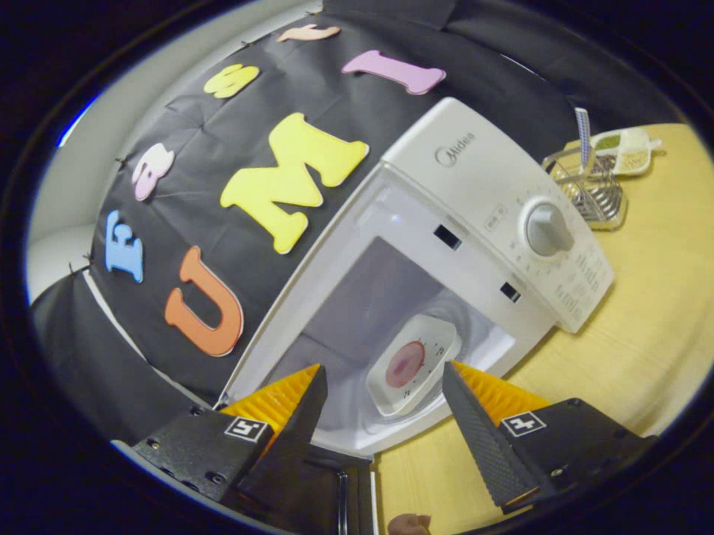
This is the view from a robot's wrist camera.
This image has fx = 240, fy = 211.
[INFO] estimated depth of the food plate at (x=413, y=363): 12.2 in
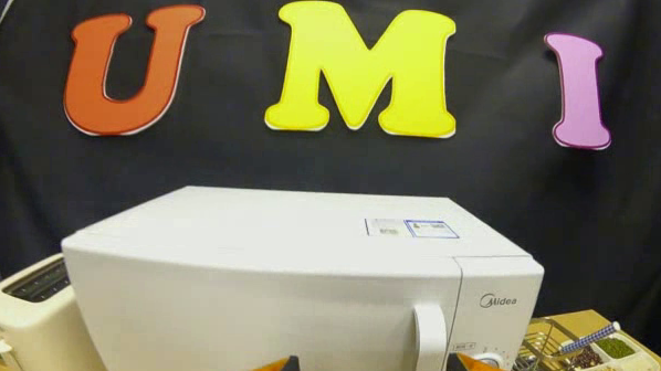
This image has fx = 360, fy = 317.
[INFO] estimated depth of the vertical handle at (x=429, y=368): 8.5 in
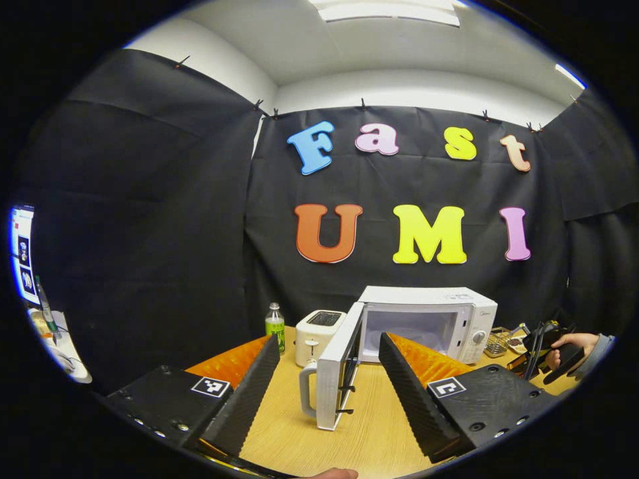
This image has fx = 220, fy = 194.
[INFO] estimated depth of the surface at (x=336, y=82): 54.9 in
